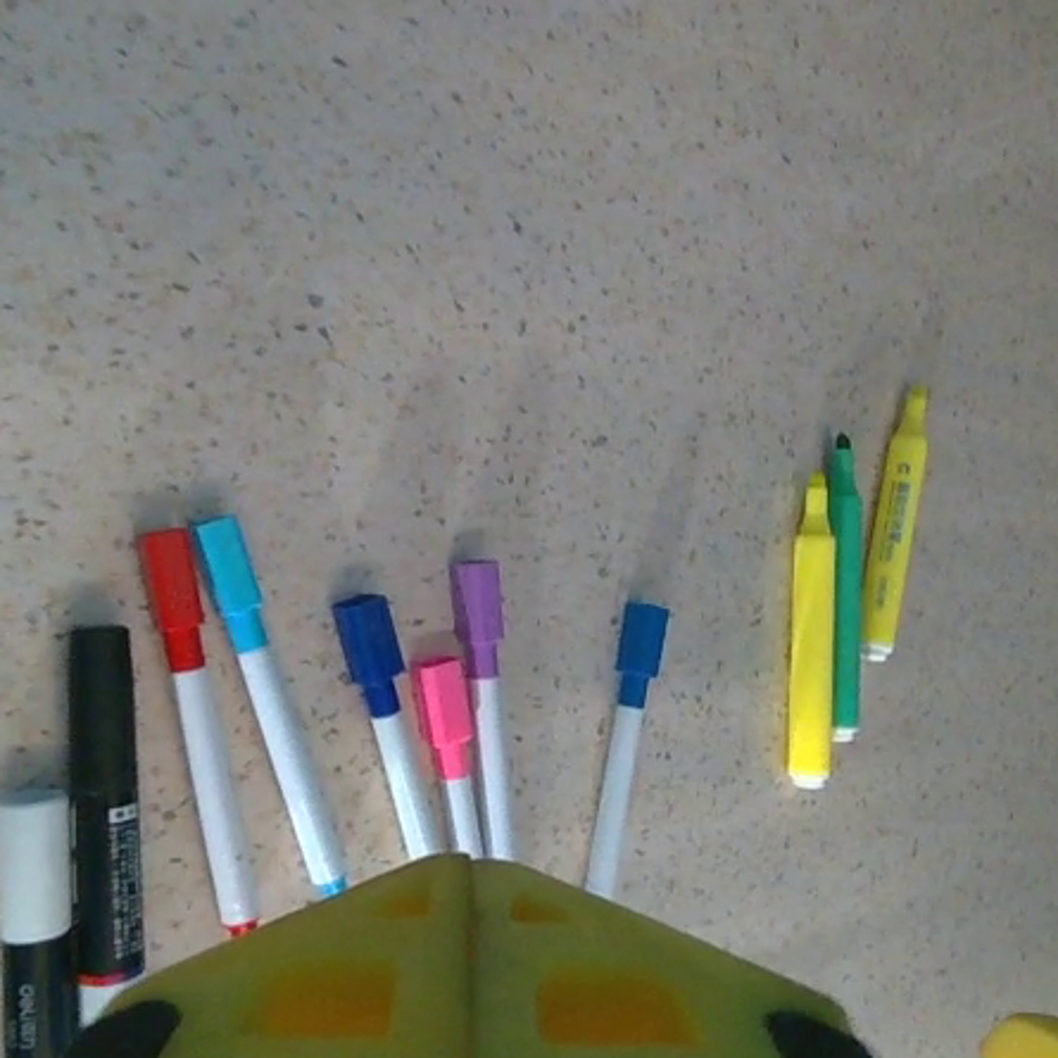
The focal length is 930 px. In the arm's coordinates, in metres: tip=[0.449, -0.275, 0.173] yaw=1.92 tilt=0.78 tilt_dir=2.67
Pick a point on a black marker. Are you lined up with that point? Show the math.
Black marker: at (105, 771)
Going straight down, the gripper lands at: (103, 733)
Offset right in the picture ~ 0.000 m
Offset up in the picture ~ -0.009 m
Picture right, in the arm's axes = (cos(yaw), sin(yaw)) = (cos(1.92), sin(1.92)) = (-0.342, 0.940)
Picture up, in the arm's axes = (-sin(yaw), cos(yaw)) = (-0.940, -0.342)
Move = offset right * picture right + offset up * picture up = 0.000 * (-0.342, 0.940) + (-0.009) * (-0.940, -0.342) = (0.008, 0.003) m
New position = tip + move = (0.449, -0.275) + (0.008, 0.003) = (0.457, -0.272) m
Distance to move = sqrt(0.008**2 + 0.003**2) = 0.009 m
Lined up (within 0.02 m)? 0.009 < 0.02, so yes
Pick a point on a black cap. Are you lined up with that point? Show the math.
Black cap: at (101, 714)
Going straight down, the gripper lands at: (103, 733)
Offset right in the picture ~ -0.001 m
Offset up in the picture ~ 0.004 m
Picture right, in the arm's axes = (cos(yaw), sin(yaw)) = (cos(1.92), sin(1.92)) = (-0.342, 0.940)
Picture up, in the arm's axes = (-sin(yaw), cos(yaw)) = (-0.940, -0.342)
Move = offset right * picture right + offset up * picture up = -0.001 * (-0.342, 0.940) + 0.004 * (-0.940, -0.342) = (-0.003, -0.002) m
New position = tip + move = (0.449, -0.275) + (-0.003, -0.002) = (0.446, -0.277) m
Distance to move = sqrt((-0.003)**2 + (-0.002)**2) = 0.004 m
Lined up (within 0.02 m)? 0.004 < 0.02, so yes
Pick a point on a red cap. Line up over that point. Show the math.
Red cap: at (167, 557)
Going straight down, the gripper lands at: (103, 733)
Offset right in the picture ~ 0.014 m
Offset up in the picture ~ 0.041 m
Picture right, in the arm's axes = (cos(yaw), sin(yaw)) = (cos(1.92), sin(1.92)) = (-0.342, 0.940)
Picture up, in the arm's axes = (-sin(yaw), cos(yaw)) = (-0.940, -0.342)
Move = offset right * picture right + offset up * picture up = 0.014 * (-0.342, 0.940) + 0.041 * (-0.940, -0.342) = (-0.043, -0.001) m
New position = tip + move = (0.449, -0.275) + (-0.043, -0.001) = (0.406, -0.276) m
Distance to move = sqrt((-0.043)**2 + (-0.001)**2) = 0.043 m
Lined up before the move (within 0.02 m)? 0.043 >= 0.02, so no
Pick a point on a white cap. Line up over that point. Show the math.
White cap: at (32, 819)
Going straight down, the gripper lands at: (103, 733)
Offset right in the picture ~ -0.015 m
Offset up in the picture ~ -0.018 m
Picture right, in the arm's axes = (cos(yaw), sin(yaw)) = (cos(1.92), sin(1.92)) = (-0.342, 0.940)
Picture up, in the arm's axes = (-sin(yaw), cos(yaw)) = (-0.940, -0.342)
Move = offset right * picture right + offset up * picture up = -0.015 * (-0.342, 0.940) + (-0.018) * (-0.940, -0.342) = (0.022, -0.008) m
New position = tip + move = (0.449, -0.275) + (0.022, -0.008) = (0.471, -0.283) m
Distance to move = sqrt(0.022**2 + (-0.008)**2) = 0.023 m
Lined up before the move (within 0.02 m)? 0.023 >= 0.02, so no
